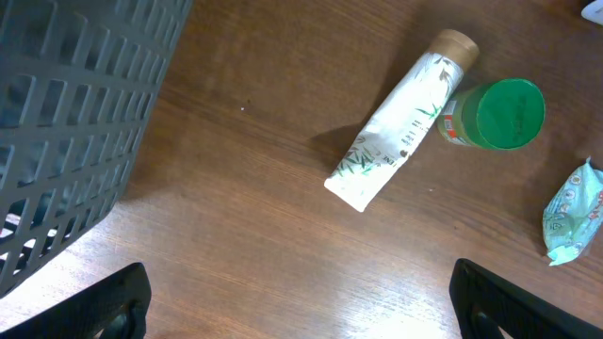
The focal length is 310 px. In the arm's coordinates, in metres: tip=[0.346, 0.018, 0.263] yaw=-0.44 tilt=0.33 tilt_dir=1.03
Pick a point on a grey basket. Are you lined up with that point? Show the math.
Grey basket: pixel (87, 50)
Going straight down, the gripper lands at: (293, 169)
Gap right in the image ≈ -0.123 m
Gap up in the image ≈ 0.091 m
Image right, in the arm's axes = (cos(yaw), sin(yaw)) = (cos(-0.44), sin(-0.44)) = (0.905, -0.426)
Image up, in the arm's axes = (-sin(yaw), cos(yaw)) = (0.426, 0.905)
Move = gap right * image right + gap up * image up = -0.123 * (0.905, -0.426) + 0.091 * (0.426, 0.905) = (-0.073, 0.135) m
Goal = tip + move = (0.346, 0.018) + (-0.073, 0.135) = (0.273, 0.153) m
Distance to move = sqrt((-0.073)^2 + 0.135^2) = 0.153 m
Lined up (within 0.02 m)? 0.153 >= 0.02, so no
